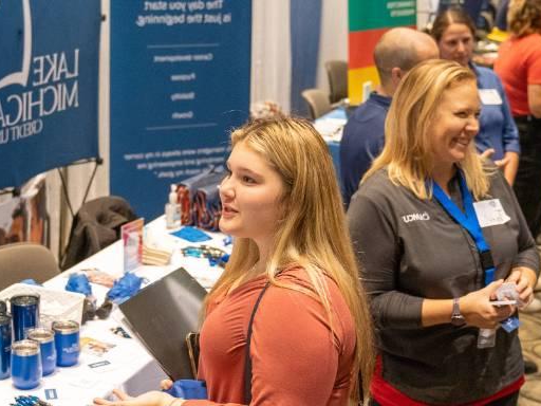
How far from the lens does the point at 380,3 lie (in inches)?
300

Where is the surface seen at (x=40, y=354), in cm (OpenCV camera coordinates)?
(-55, 36, 275)

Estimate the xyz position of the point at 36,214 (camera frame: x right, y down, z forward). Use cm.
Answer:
(-102, 5, 498)

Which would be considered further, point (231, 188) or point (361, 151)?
point (361, 151)

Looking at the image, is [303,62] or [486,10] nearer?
[303,62]

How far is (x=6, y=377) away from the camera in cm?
273

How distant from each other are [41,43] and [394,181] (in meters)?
2.37

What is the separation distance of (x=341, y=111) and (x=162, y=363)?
4.61m

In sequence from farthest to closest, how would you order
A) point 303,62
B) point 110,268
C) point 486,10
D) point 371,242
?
point 486,10 > point 303,62 > point 110,268 > point 371,242

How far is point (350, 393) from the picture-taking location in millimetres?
1960

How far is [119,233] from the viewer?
167 inches

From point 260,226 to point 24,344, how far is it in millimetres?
928

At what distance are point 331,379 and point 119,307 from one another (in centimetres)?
98

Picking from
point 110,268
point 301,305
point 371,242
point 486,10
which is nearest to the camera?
point 301,305

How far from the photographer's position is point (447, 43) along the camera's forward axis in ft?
17.8

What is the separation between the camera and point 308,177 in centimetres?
199

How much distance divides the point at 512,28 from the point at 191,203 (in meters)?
2.28

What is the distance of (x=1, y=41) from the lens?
4.42 metres

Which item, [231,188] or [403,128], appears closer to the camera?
[231,188]

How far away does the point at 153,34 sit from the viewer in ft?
18.1

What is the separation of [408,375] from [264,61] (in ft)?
14.6

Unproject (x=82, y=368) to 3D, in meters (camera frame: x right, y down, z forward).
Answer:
(-0.47, 0.42, 2.87)

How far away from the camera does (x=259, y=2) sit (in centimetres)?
679
